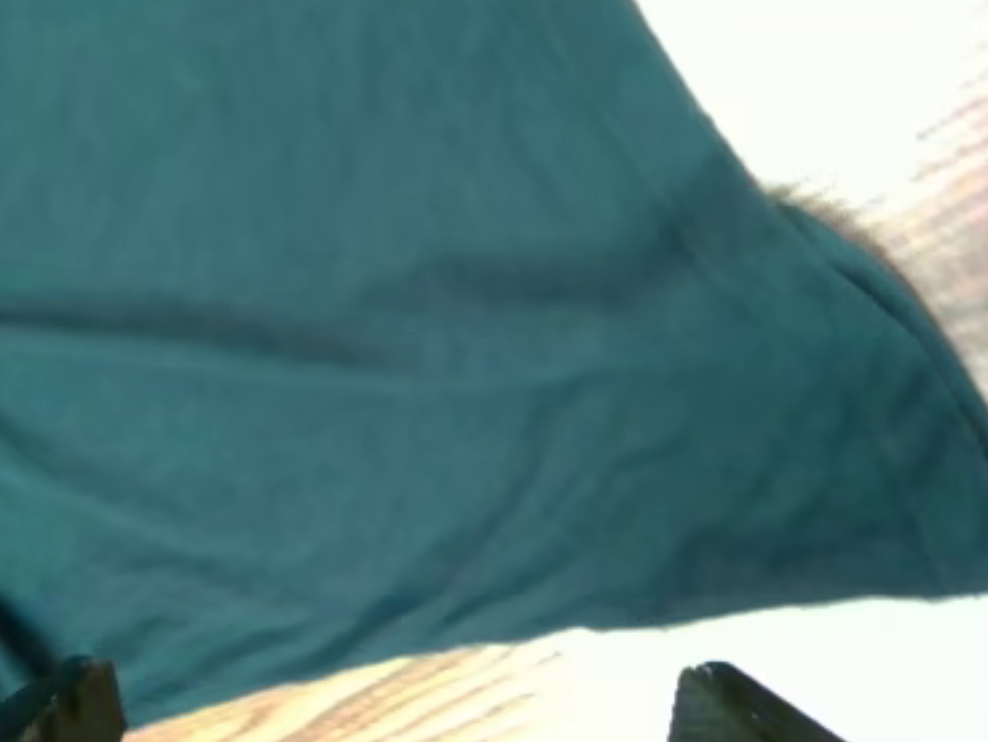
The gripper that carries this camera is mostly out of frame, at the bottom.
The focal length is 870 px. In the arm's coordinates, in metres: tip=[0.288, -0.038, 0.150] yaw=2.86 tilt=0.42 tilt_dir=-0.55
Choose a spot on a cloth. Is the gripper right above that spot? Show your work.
Cloth: at (196, 306)
Where the gripper would land: (631, 347)
Gap right in the picture: about -0.143 m
Gap up in the picture: about -0.003 m
Picture right, in the arm's axes = (cos(yaw), sin(yaw)) = (cos(2.86), sin(2.86)) = (-0.961, 0.278)
Picture up, in the arm's axes = (-sin(yaw), cos(yaw)) = (-0.278, -0.961)
Move = gap right * picture right + gap up * picture up = -0.143 * (-0.961, 0.278) + (-0.003) * (-0.278, -0.961) = (0.138, -0.037) m
New position = tip + move = (0.288, -0.038) + (0.138, -0.037) = (0.426, -0.075) m
Distance to move = sqrt(0.138^2 + (-0.037)^2) = 0.143 m
Lined up (within 0.02 m)? 0.143 >= 0.02, so no
